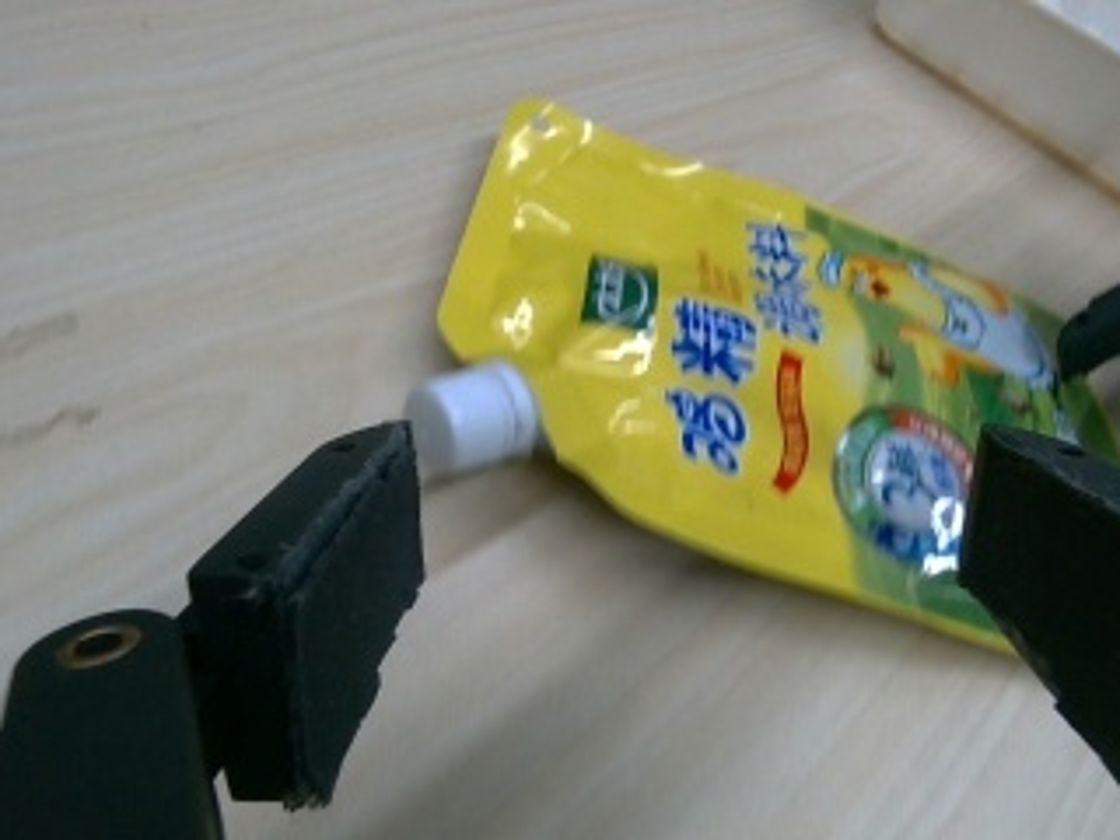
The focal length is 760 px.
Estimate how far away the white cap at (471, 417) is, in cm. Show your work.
True span ≈ 2.1 cm
Endpoints: (458, 369), (485, 463)
Apparent span = sqrt((485 - 458)^2 + (463 - 369)^2) = 98 px
Distance = focal length * true span / apparent span = 760 * 2.1 / 98 = 16.3 cm
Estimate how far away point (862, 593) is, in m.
0.173
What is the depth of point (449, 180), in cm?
24.0
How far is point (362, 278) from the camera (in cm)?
20.8
